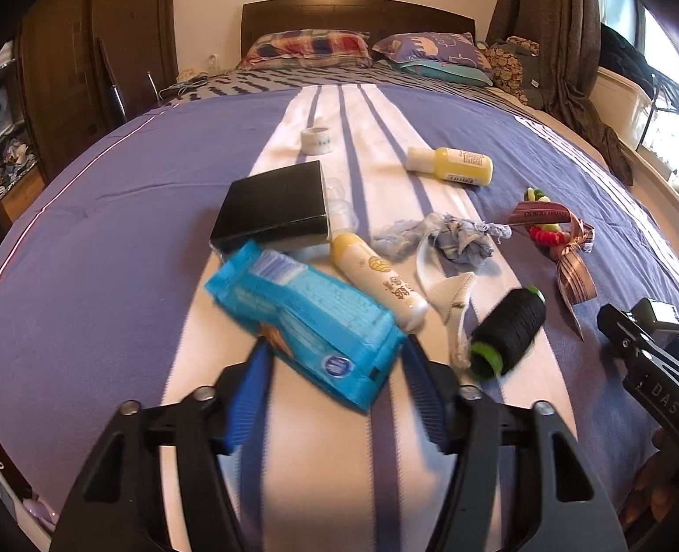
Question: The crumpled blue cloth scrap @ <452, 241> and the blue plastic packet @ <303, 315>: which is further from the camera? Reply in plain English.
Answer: Of the crumpled blue cloth scrap @ <452, 241> and the blue plastic packet @ <303, 315>, the one sitting further away is the crumpled blue cloth scrap.

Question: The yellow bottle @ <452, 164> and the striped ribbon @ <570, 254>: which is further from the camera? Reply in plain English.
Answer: Of the yellow bottle @ <452, 164> and the striped ribbon @ <570, 254>, the one sitting further away is the yellow bottle.

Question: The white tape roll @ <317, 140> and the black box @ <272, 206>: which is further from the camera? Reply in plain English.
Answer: Of the white tape roll @ <317, 140> and the black box @ <272, 206>, the one sitting further away is the white tape roll.

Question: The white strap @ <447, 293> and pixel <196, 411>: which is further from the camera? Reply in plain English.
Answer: Of the white strap @ <447, 293> and pixel <196, 411>, the one sitting further away is the white strap @ <447, 293>.

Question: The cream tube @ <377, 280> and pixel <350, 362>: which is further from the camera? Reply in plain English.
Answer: Of the cream tube @ <377, 280> and pixel <350, 362>, the one sitting further away is the cream tube @ <377, 280>.

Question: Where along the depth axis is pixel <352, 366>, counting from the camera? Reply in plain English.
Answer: In camera coordinates, pixel <352, 366> has a depth of 3.9in.

